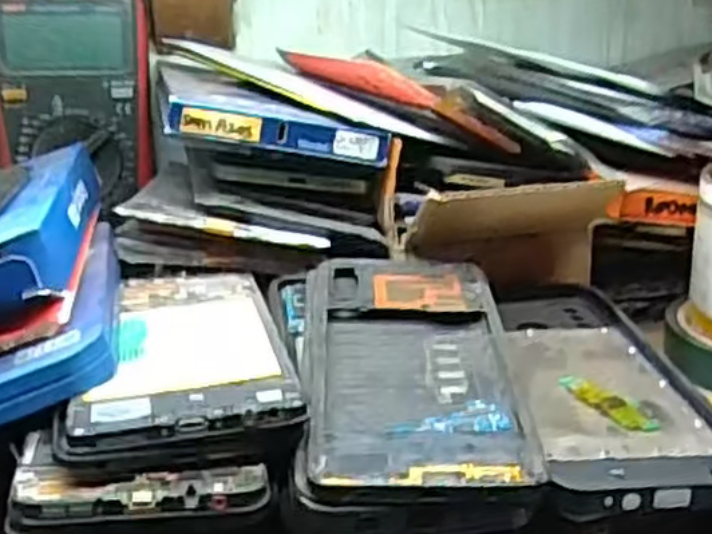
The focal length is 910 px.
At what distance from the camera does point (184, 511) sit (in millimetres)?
263

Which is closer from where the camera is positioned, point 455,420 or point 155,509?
point 155,509

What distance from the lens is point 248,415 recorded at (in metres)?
0.276

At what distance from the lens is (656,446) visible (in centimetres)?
31.2

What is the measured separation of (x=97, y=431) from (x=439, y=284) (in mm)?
163

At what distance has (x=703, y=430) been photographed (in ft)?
1.069

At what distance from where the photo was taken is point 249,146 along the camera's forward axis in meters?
0.402

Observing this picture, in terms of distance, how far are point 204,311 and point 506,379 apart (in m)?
0.124

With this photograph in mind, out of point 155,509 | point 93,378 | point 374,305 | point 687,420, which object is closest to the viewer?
point 155,509

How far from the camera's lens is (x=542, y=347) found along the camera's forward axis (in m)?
0.385

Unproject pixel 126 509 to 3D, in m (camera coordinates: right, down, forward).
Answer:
(-0.065, 0.068, 0.261)

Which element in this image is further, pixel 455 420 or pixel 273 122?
pixel 273 122

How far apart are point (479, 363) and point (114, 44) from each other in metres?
0.300

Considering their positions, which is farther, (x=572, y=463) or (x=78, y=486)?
(x=572, y=463)

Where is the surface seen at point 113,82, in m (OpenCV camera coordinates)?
(-0.137, -0.104, 0.520)

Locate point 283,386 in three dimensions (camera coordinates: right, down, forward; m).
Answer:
(-0.023, 0.038, 0.290)

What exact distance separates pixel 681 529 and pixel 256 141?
0.325 metres

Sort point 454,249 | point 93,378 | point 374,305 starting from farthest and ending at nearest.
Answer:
point 454,249 > point 374,305 > point 93,378

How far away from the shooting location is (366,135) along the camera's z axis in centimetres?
40.4

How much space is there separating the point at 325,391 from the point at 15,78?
0.302m

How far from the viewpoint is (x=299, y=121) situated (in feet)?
1.301

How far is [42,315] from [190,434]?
7.6 cm

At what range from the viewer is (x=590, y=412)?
331 mm
